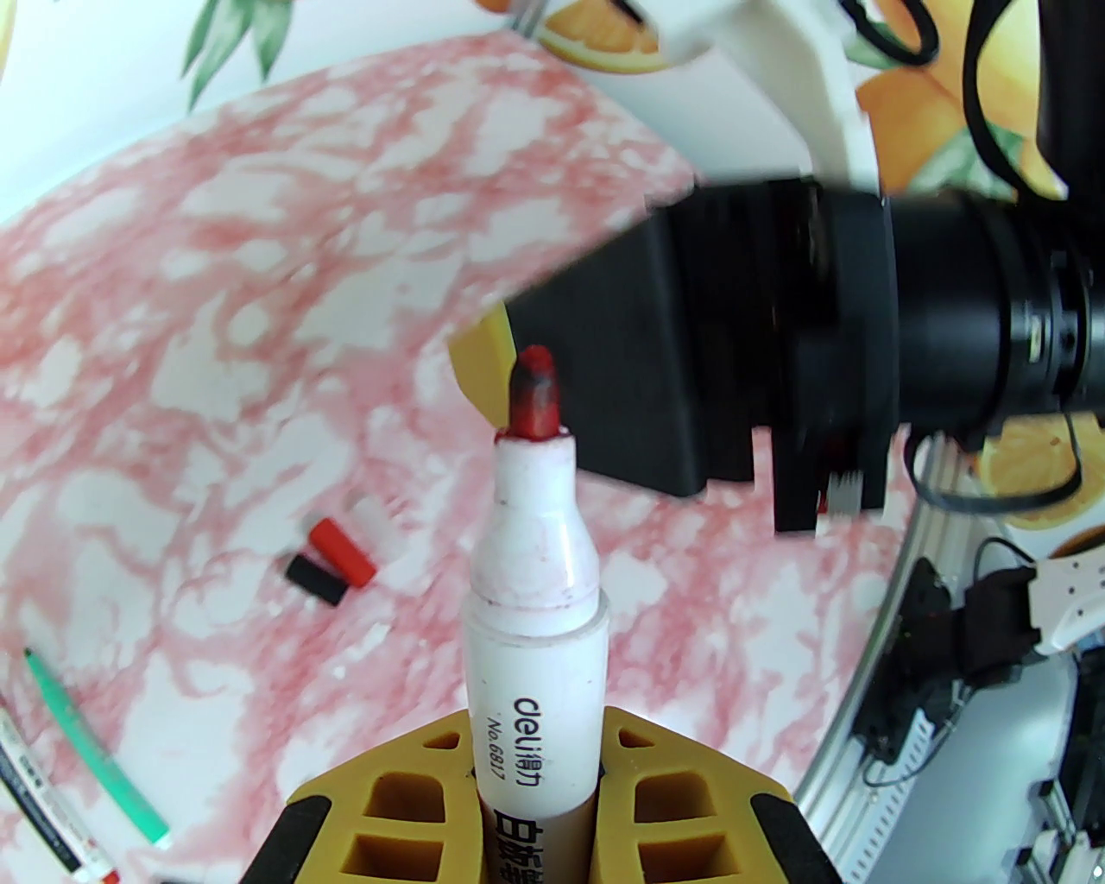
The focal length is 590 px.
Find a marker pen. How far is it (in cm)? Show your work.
Pixel: (535, 615)
Edges: (462, 615), (608, 615)
Size in pixels = 608 - 462 = 146 px
Actual size ~ 1.4 cm
Depth = focal length * actual size / size in pixels = 590 * 1.4 / 146 = 5.7 cm
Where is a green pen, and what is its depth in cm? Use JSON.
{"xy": [113, 780], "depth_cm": 17.9}
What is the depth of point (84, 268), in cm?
28.1
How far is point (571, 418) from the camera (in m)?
0.123
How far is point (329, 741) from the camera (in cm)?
24.4
